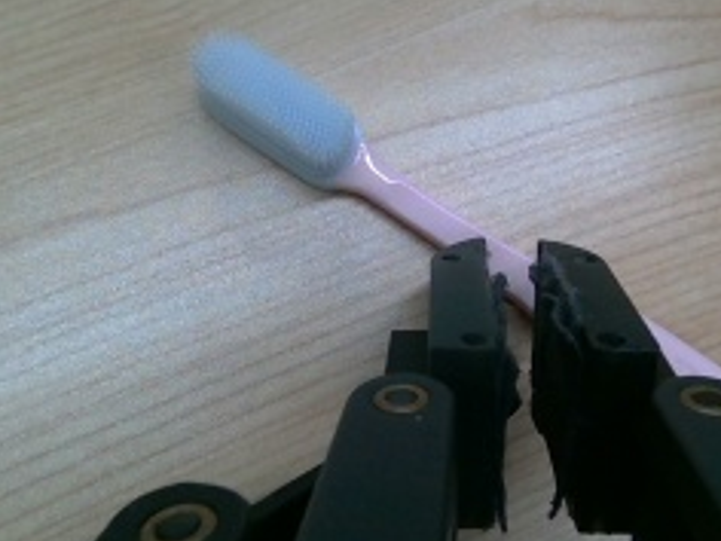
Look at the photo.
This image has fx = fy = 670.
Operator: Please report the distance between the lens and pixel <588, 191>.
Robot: Approximately 0.117m.
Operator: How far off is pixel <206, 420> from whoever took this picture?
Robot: Estimated at 0.106m.
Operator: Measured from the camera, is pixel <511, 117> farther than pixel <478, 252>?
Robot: Yes
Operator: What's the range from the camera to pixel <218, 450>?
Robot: Roughly 0.106m.
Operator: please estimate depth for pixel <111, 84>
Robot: About 0.114m from the camera.
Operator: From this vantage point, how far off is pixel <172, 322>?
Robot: The depth is 0.109m.
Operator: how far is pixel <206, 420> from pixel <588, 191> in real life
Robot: ~0.076m
